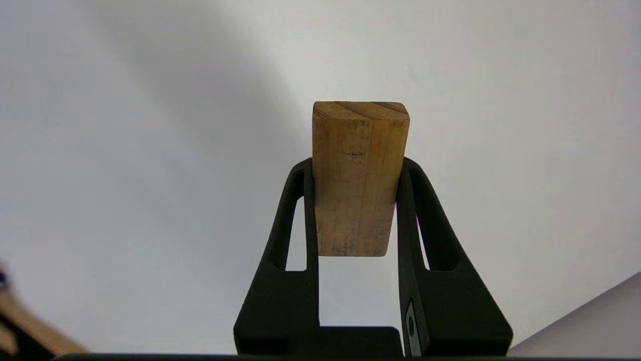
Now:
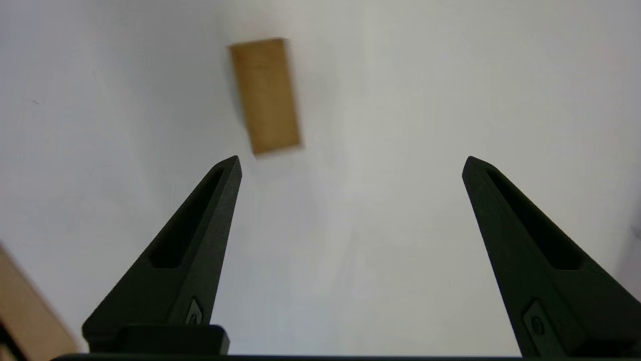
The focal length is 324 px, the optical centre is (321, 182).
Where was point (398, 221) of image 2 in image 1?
[340, 22]
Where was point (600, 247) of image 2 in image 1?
out of view
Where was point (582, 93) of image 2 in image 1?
out of view
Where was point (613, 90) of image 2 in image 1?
out of view
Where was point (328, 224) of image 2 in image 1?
[254, 47]
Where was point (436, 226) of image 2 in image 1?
[395, 18]
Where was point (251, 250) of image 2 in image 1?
[176, 104]
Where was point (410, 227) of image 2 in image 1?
[360, 28]
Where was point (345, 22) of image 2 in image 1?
out of view
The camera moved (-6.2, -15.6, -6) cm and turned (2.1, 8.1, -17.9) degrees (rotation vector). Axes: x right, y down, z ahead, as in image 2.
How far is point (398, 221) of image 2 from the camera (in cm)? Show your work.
Same point in image 1: (340, 22)
Lens distortion: small
With the camera's turn undone = (340, 22) rotated by (-2.1, -8.1, 17.9) degrees = (340, 44)
Disparity in y = 44 - 221 = -177 px
Pixels from centre = 44 - 182 = -138 px
Depth = (focal length * move down - pixels from centre * move ahead) / disparity = (324 * (-15.6) - (-138) * (-6)) / (-177) = (-5054.4 - 828) / (-177) = -5882.4 / (-177) = 33.2 cm
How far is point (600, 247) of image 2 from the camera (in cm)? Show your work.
Same point in image 1: out of view, so can't triangulate
Depth by eye ~ 36.6 cm
